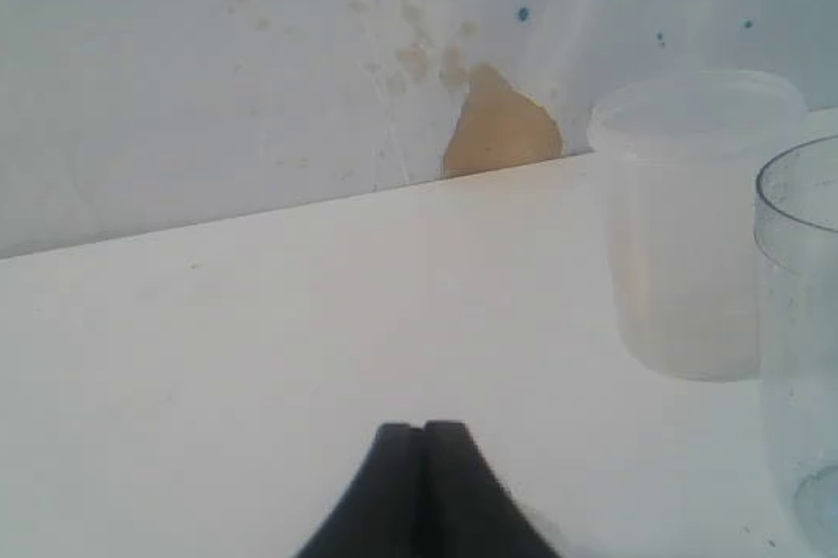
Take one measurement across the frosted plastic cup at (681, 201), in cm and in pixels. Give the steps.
Actual size ≈ 15.7 cm
Endpoints: (650, 366), (706, 71)
Size in pixels = √((706 − 650)² + (366 − 71)²) = 300 px
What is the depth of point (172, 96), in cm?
64.7
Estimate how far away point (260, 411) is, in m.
0.454
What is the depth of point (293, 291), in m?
0.572
